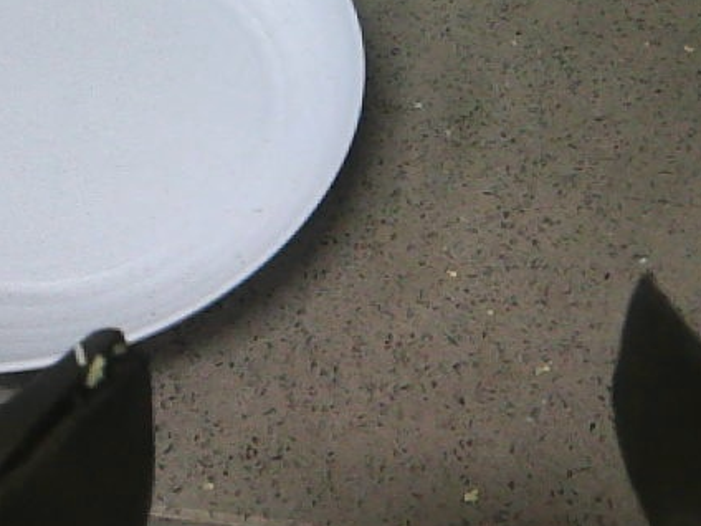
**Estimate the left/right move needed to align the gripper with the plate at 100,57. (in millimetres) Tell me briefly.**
Probably 112 millimeters to the left.

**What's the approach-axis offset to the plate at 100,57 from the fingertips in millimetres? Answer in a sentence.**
That'd be 230 millimeters.

